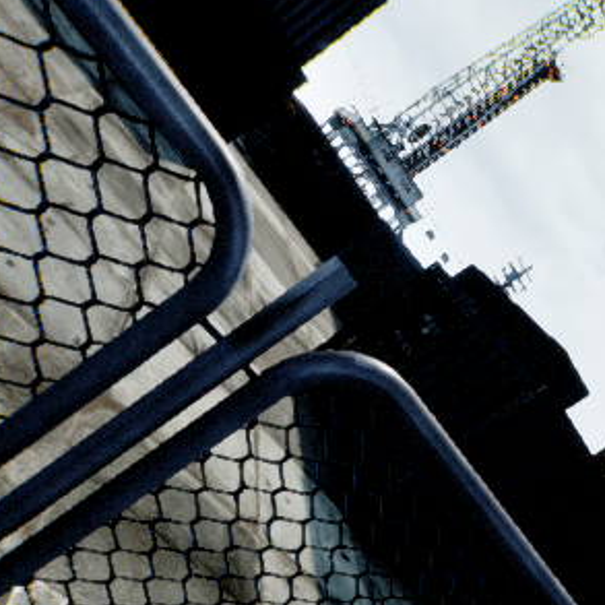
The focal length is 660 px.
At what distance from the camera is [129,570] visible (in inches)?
153

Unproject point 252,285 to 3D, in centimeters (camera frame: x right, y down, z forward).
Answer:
(-84, -22, 1238)

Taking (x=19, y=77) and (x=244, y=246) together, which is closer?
(x=244, y=246)

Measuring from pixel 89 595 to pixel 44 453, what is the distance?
928 mm

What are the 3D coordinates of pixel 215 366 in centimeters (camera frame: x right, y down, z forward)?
(-16, 13, 125)

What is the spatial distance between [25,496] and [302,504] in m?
6.07

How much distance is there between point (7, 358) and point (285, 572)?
2874mm

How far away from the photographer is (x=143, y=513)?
4430 millimetres

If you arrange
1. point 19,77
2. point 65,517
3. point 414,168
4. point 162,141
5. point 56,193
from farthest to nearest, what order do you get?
point 414,168 → point 162,141 → point 19,77 → point 56,193 → point 65,517

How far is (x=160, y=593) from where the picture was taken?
13.0 ft

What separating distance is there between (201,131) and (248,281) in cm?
1119

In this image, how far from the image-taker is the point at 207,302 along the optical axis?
1220mm

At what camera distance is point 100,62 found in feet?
3.66

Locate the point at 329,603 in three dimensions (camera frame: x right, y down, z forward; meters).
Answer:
(0.25, 2.85, 5.91)

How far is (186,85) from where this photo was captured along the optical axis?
14.4 meters

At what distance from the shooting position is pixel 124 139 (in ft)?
36.5

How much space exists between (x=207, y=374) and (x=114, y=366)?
0.54ft

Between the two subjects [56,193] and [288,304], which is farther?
[56,193]

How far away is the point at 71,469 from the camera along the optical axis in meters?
1.30

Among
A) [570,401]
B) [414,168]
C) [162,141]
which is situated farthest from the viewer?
[414,168]

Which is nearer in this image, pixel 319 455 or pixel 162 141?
pixel 319 455

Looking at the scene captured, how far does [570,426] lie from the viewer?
7.69m

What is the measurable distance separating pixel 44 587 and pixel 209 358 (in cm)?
264
